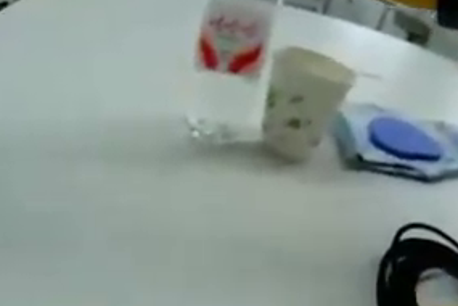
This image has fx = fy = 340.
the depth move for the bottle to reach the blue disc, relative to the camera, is farther
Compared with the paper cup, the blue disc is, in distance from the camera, farther.
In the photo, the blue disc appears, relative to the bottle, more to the right.
